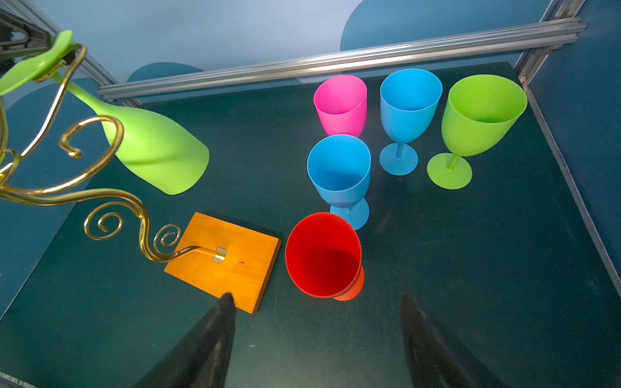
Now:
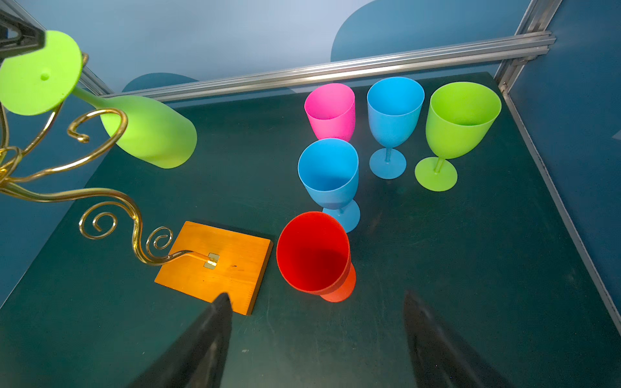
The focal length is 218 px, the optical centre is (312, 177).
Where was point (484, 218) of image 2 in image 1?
[499, 219]
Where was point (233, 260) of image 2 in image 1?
[240, 256]
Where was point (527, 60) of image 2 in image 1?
[551, 50]
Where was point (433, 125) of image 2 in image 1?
[450, 121]
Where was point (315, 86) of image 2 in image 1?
[324, 77]
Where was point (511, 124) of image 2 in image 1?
[530, 118]
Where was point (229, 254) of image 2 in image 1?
[237, 249]
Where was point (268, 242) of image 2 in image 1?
[276, 240]
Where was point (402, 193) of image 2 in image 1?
[413, 190]
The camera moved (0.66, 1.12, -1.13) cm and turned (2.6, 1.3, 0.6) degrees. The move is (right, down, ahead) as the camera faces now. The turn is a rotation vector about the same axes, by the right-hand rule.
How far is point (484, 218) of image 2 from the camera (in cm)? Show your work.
In image 1: (499, 219)
Lens distortion: small
Corrected for the turn = (499, 219) rotated by (-2.6, -1.3, -0.6) degrees = (493, 227)
Shift in x = 493 - 484 = 9 px, too small to triangulate
Depth ~ 37.1 cm
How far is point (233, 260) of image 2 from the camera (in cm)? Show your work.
In image 1: (240, 256)
Lens distortion: small
Corrected for the turn = (240, 256) rotated by (-2.6, -1.3, -0.6) degrees = (234, 269)
Shift in y = 269 - 260 = 9 px, too small to triangulate
Depth ~ 41.1 cm
